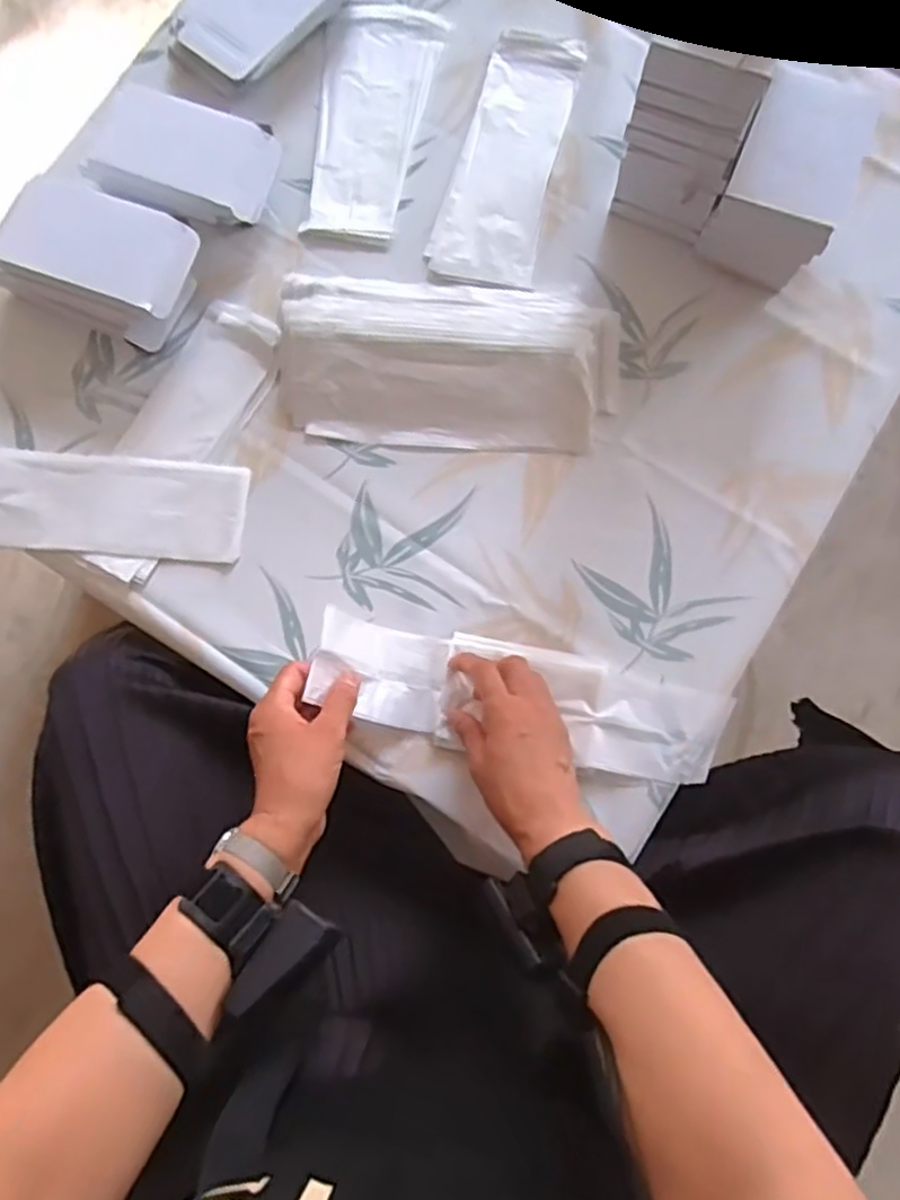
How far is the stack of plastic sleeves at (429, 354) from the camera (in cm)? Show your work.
Edge pixels: (279, 356), (618, 379)
Physical size ≈ 29.5 cm
Size in the image = sqrt((618 - 279)^2 + (379 - 356)^2) = 340 px
Focal length ≈ 760 px
Distance = focal length * physical size / size in the image = 760 * 29.5 / 340 = 65.9 cm
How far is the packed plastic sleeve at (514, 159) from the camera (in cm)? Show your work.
Edge pixels: (532, 32), (470, 284)
Physical size ≈ 24.4 cm
Size in the image = sqrt((532 - 470)^2 + (284 - 32)^2) = 260 px
Distance = focal length * physical size / size in the image = 760 * 24.4 / 260 = 71.3 cm
